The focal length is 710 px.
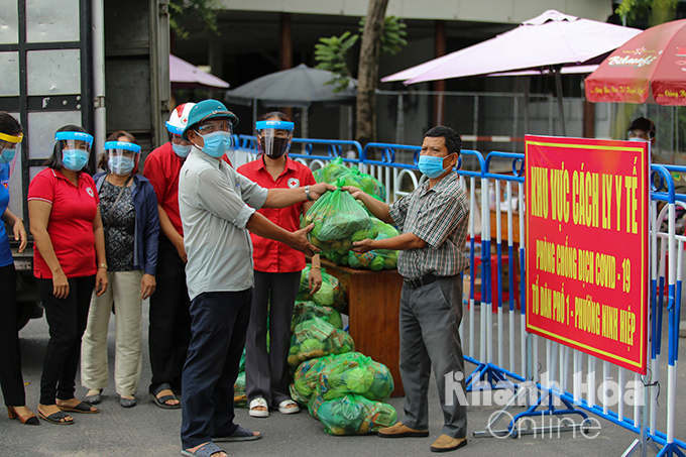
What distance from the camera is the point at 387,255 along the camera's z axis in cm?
523

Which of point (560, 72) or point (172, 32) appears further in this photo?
point (172, 32)

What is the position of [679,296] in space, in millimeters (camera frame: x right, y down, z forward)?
(1779, 357, 3766)

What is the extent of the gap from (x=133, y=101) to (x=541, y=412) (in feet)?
14.7

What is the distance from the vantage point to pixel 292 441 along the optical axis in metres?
4.47

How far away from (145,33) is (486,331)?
3976mm

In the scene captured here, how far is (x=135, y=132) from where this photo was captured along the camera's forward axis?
6613 millimetres

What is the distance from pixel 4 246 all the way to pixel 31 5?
2.06 m

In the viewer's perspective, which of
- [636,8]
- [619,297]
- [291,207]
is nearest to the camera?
[619,297]

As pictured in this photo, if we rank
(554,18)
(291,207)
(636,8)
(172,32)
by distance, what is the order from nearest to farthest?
(291,207)
(554,18)
(636,8)
(172,32)

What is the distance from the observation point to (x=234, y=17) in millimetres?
21391

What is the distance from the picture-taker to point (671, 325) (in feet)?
12.2

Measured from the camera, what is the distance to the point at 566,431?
462cm

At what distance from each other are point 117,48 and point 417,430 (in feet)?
14.2

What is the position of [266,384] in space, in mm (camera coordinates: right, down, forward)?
(-535, 1099, 5004)

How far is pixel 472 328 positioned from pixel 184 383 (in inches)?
92.0

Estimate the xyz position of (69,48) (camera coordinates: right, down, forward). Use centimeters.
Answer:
(-213, -139, 553)

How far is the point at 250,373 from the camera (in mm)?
5004

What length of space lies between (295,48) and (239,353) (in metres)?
27.6

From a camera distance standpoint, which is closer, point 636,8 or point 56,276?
point 56,276

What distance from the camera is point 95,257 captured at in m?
4.86

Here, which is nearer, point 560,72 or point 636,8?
point 560,72

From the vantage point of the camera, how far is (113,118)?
21.8ft
